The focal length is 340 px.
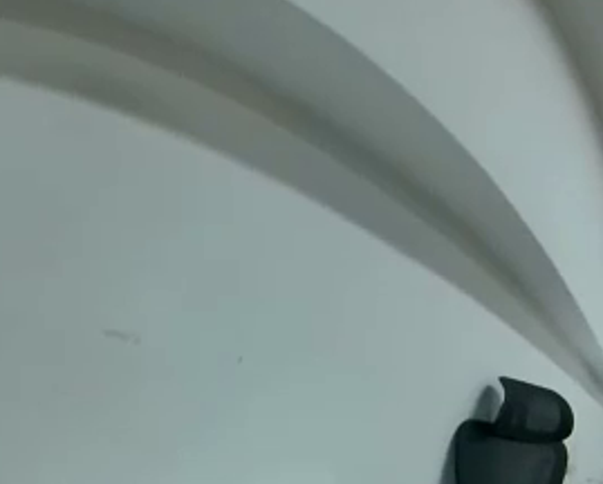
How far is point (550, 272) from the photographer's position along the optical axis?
95.4 cm

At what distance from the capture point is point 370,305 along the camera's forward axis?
644mm

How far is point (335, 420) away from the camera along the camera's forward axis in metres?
0.55

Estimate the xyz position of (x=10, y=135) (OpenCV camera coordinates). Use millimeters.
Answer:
(-342, -160, 346)

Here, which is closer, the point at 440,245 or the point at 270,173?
the point at 270,173

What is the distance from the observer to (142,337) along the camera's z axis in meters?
0.39

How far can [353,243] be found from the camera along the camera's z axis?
63.9 centimetres

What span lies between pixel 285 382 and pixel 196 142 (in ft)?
1.27

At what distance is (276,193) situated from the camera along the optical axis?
21.90 inches

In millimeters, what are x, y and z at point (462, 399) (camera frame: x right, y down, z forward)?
(458, 401, 826)

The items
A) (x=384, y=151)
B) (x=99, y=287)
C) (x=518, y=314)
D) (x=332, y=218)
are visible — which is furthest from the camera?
(x=518, y=314)

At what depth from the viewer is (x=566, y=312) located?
1.22 meters

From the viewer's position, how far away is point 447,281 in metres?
0.82

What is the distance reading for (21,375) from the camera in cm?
29.3

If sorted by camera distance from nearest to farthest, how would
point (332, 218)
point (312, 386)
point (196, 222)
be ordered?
1. point (196, 222)
2. point (312, 386)
3. point (332, 218)

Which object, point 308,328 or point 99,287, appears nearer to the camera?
point 99,287

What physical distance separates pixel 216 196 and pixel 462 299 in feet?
2.24

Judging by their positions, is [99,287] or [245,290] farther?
[245,290]

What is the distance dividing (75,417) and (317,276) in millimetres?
425

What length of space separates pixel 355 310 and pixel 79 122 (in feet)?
1.72

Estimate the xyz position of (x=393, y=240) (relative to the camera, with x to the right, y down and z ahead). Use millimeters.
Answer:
(187, -7, 710)

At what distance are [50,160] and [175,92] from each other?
201 millimetres

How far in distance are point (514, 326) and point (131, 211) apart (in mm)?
1190
